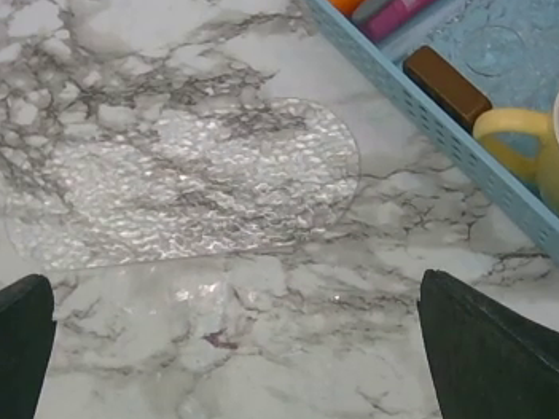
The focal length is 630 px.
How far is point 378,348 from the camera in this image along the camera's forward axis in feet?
1.370

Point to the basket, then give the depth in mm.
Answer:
(359,35), 394 mm

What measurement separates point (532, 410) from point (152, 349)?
395mm

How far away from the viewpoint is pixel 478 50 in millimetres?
390

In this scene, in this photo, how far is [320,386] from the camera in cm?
41.9

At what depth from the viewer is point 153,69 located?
52.5 cm

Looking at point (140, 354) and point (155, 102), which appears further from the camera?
point (155, 102)

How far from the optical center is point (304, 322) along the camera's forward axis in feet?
1.421

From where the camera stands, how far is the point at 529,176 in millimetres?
401

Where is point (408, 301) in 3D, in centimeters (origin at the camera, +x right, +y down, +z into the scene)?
(8.6, 6.2, 42.1)

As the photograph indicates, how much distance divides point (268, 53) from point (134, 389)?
0.279m

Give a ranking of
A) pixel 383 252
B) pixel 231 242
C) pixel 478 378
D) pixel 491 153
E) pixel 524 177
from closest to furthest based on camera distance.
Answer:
1. pixel 478 378
2. pixel 491 153
3. pixel 524 177
4. pixel 383 252
5. pixel 231 242

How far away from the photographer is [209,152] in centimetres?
48.9

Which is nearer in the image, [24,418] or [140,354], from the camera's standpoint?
[24,418]

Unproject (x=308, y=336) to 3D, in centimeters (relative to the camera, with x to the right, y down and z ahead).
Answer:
(1.9, 8.7, 43.0)

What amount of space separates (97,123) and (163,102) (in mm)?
60

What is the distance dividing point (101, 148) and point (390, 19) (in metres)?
0.252

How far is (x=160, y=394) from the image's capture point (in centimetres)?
44.3
